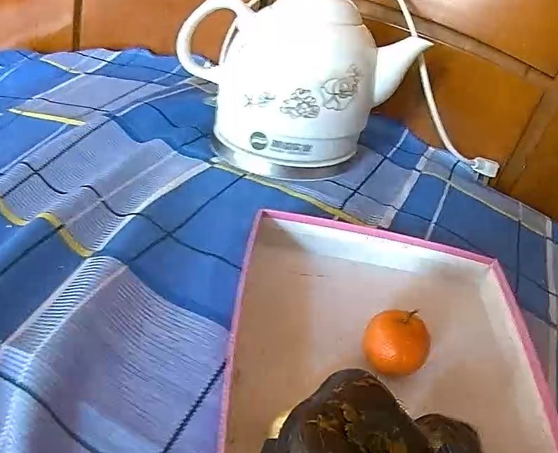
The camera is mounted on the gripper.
which is deeper the white electric kettle at (302, 80) or the surface at (548, 439)
Answer in a sentence.
Answer: Of the white electric kettle at (302, 80) and the surface at (548, 439), the camera is farther from the white electric kettle at (302, 80).
What distance is the surface at (494, 368) from the camera at? Answer in a sentence.
Answer: In camera coordinates, the surface at (494, 368) has a depth of 254 mm.
the surface at (480, 82) further from lens than the surface at (321, 266)
Answer: yes
Quick one: depth of the surface at (446, 106)? Answer in a sentence.
Answer: The surface at (446, 106) sits 508 mm from the camera.
Find out if the surface at (173, 420) is farther than 100 mm from the camera
Answer: yes
Is the camera more than 160 mm away from the surface at (450, 269)?
Answer: yes
How far from the white electric kettle at (302, 80) is the surface at (494, 368)? Answer in a sentence.
Answer: The surface at (494, 368) and the white electric kettle at (302, 80) are 275 mm apart.
